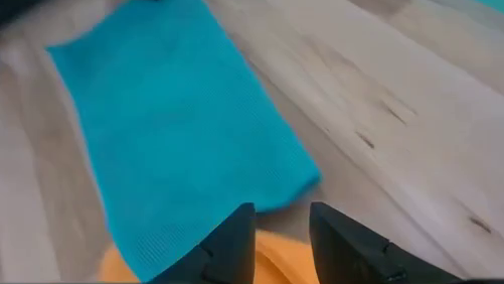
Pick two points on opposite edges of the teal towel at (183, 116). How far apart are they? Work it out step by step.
Physical size ≈ 15.0 cm
Opposite edges: (95, 175), (251, 72)
Size in the image = √((251 - 95)² + (175 - 72)²) = 187 px
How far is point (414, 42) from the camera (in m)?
0.239
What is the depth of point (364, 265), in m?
0.065
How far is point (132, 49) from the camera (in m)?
0.322
